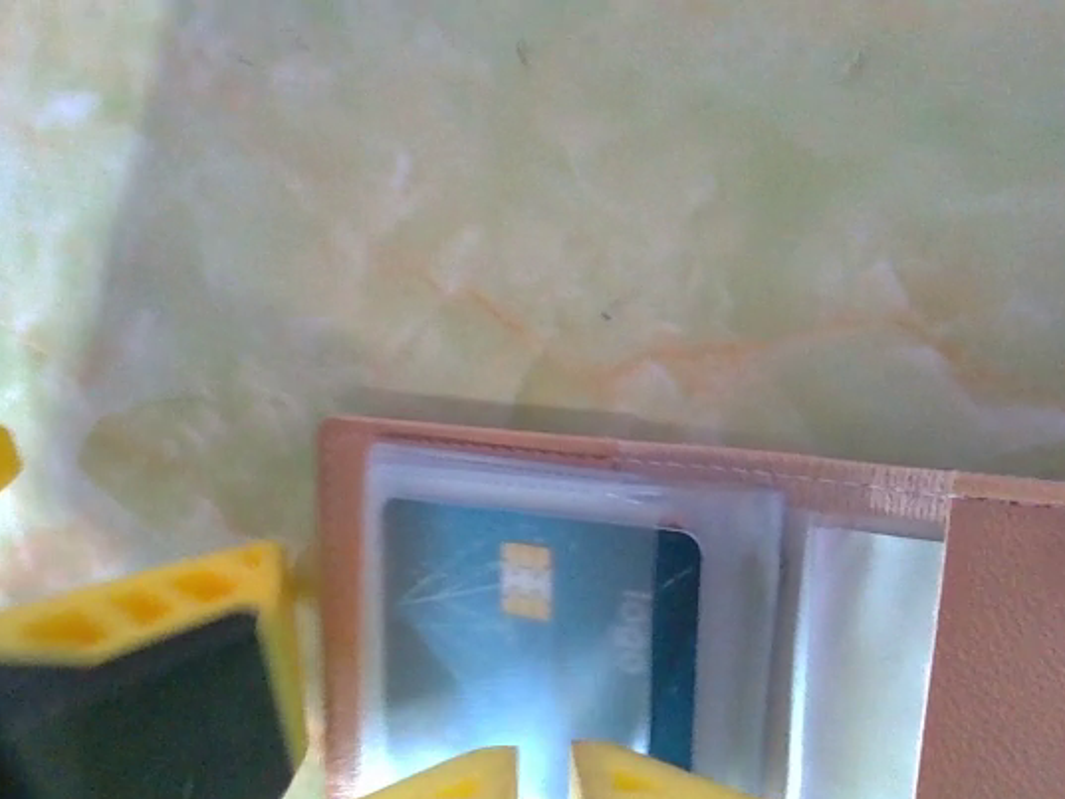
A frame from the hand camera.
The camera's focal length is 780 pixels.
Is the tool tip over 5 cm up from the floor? No.
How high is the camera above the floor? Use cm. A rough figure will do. 10 cm.
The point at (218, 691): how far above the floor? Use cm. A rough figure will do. 4 cm.
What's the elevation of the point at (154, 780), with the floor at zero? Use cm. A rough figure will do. 5 cm.
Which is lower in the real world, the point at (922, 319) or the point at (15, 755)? The point at (922, 319).
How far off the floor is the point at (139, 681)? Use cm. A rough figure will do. 5 cm.
